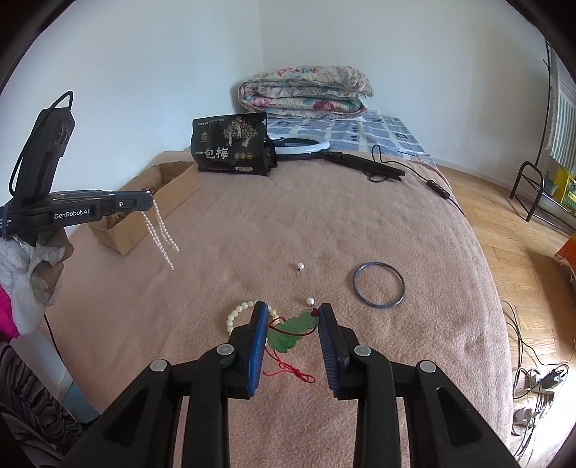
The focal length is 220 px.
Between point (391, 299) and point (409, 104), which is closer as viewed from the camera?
point (391, 299)

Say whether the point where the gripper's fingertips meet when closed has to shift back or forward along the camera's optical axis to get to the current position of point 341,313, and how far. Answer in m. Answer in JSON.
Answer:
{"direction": "forward", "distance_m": 0.111}

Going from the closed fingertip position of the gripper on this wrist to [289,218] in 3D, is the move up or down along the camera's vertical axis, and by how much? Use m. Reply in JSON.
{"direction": "up", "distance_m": 0.090}

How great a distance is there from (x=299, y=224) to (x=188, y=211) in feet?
0.757

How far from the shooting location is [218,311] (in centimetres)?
24.9

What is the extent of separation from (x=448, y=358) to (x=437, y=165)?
5.801 ft

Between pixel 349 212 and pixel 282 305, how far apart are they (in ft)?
0.685

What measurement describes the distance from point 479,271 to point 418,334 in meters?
0.185

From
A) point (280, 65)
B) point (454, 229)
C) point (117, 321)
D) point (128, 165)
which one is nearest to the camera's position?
point (117, 321)

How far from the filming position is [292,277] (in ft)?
0.926

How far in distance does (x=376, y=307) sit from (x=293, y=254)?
0.134m

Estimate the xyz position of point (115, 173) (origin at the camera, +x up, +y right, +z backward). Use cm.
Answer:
(26.0, -58.6, -54.5)

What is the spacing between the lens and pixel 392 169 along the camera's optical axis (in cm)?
46.6

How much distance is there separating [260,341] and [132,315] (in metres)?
0.263

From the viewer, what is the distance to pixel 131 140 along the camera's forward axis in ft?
1.857

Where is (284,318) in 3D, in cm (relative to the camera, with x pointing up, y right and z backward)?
(-7.6, -0.5, -24.2)

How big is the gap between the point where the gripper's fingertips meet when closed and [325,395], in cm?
11.6

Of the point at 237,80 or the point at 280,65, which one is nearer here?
the point at 237,80

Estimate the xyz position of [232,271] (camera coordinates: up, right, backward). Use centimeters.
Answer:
(-3.0, -7.7, -29.3)

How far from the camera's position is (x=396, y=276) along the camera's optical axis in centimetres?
27.0

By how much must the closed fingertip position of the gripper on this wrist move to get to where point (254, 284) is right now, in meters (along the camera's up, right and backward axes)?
(-0.007, -0.045, -0.148)

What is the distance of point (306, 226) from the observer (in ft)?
1.158

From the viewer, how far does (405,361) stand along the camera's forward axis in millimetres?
188

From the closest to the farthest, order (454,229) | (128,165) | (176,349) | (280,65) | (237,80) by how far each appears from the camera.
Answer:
(176,349) → (454,229) → (128,165) → (237,80) → (280,65)

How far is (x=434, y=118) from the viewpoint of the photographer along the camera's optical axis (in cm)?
117.5

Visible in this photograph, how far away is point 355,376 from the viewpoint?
0.068m

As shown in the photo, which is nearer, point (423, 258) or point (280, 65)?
point (423, 258)
